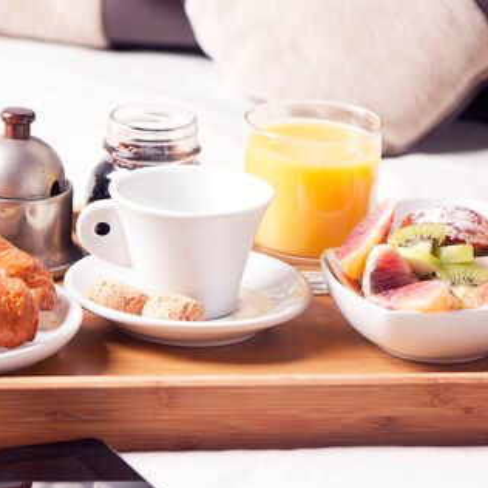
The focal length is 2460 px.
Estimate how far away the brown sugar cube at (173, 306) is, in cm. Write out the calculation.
Edges: (141, 309), (205, 313)
Real size ~ 3.8 cm
Apparent size = sqrt((205 - 141)**2 + (313 - 309)**2) = 64 px
Distance from the camera = focal length * real size / apparent size = 2460 * 3.8 / 64 = 146.1 cm
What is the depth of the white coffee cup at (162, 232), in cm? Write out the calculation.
Edges: (80, 212), (245, 268)
Real size ~ 10.5 cm
Apparent size = sqrt((245 - 80)**2 + (268 - 212)**2) = 174 px
Distance from the camera = focal length * real size / apparent size = 2460 * 10.5 / 174 = 148.4 cm
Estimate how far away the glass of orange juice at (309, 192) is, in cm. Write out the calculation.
Edges: (311, 101), (311, 264)
Real size ~ 10.9 cm
Apparent size = 264 - 101 = 163 px
Distance from the camera = focal length * real size / apparent size = 2460 * 10.9 / 163 = 164.5 cm
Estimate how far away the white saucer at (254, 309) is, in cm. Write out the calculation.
Edges: (73, 298), (313, 292)
Real size ~ 14.6 cm
Apparent size = sqrt((313 - 73)**2 + (298 - 292)**2) = 240 px
Distance from the camera = focal length * real size / apparent size = 2460 * 14.6 / 240 = 149.7 cm
